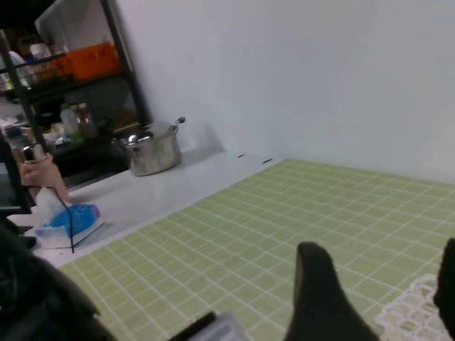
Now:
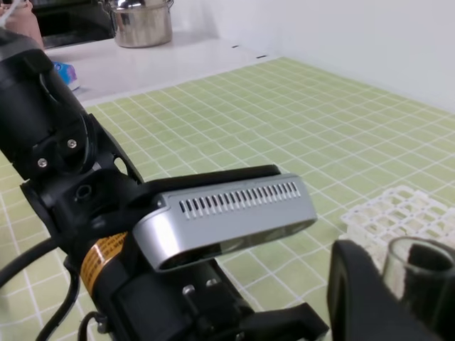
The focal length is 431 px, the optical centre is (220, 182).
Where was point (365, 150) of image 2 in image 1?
[385, 238]
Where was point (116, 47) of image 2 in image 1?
[133, 177]
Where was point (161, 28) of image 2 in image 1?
[170, 153]
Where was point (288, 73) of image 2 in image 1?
[295, 173]
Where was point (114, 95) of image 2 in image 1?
[136, 225]
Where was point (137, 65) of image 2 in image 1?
[154, 191]
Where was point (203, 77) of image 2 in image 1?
[216, 191]
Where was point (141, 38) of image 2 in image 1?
[154, 165]
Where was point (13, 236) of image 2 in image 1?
out of view
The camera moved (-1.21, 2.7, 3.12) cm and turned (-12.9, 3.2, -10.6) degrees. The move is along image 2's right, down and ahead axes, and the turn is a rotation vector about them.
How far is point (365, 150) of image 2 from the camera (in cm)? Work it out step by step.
Same point in image 1: (385, 238)
Lens distortion: small
Without the rotation = (385, 238) rotated by (12.9, -3.2, 10.6) degrees = (353, 167)
Parallax in y = 167 - 150 = 17 px
Pixels from centre = 167 - 182 = -15 px
Depth = (focal length × move down - pixels from centre × move ahead) / parallax = (431 × 2.7 - (-15) × 3.12) / 17 = (1163.7 - (-46.8)) / 17 = 1210.5 / 17 = 71.2 cm
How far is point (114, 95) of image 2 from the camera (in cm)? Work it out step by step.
Same point in image 1: (136, 225)
Lens distortion: small
Without the rotation = (136, 225) rotated by (12.9, -3.2, 10.6) degrees = (113, 109)
Parallax in y = 109 - 95 = 14 px
Pixels from centre = 109 - 182 = -73 px
Depth = (focal length × move down - pixels from centre × move ahead) / parallax = (431 × 2.7 - (-73) × 3.12) / 14 = (1163.7 - (-227.76)) / 14 = 1391.46 / 14 = 99.4 cm
